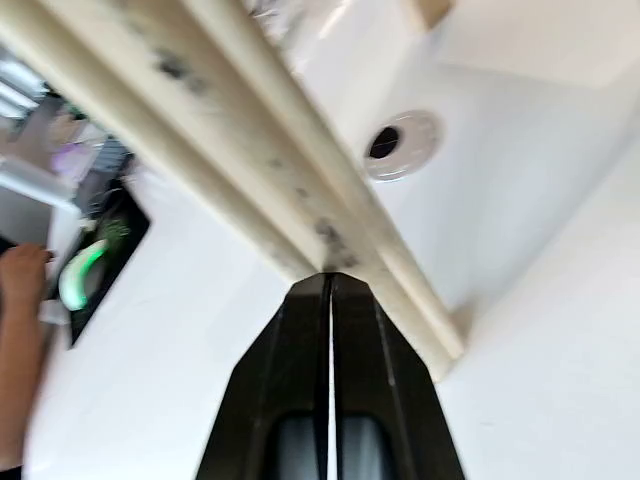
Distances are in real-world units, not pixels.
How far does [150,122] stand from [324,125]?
0.139ft

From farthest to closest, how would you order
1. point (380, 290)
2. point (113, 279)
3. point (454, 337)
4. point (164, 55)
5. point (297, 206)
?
point (113, 279), point (454, 337), point (380, 290), point (297, 206), point (164, 55)

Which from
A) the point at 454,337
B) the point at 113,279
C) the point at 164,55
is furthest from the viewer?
the point at 113,279

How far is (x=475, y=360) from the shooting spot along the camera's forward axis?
13.1cm

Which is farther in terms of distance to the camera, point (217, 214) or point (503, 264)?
point (503, 264)

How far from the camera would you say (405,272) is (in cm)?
10.8

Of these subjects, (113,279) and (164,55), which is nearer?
(164,55)

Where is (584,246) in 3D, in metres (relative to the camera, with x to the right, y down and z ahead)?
(0.104, -0.006, 0.122)

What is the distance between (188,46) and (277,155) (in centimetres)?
2.9

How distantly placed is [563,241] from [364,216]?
9.5cm

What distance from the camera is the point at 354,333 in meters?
0.07

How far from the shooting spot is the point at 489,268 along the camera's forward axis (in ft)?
0.46

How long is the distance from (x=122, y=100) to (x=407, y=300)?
102 mm

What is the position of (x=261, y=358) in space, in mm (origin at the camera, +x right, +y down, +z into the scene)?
(-13, 20, 63)

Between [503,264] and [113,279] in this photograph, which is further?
[113,279]

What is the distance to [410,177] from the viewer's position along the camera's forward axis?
0.641 feet

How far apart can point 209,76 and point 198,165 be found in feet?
0.07

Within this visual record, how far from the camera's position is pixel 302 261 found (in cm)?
9.6

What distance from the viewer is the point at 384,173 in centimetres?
20.7

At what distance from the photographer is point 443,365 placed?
13.6cm

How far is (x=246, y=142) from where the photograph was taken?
0.08m

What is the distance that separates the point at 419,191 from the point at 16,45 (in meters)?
0.17

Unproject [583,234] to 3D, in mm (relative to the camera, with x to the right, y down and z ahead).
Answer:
(105, -11, 123)
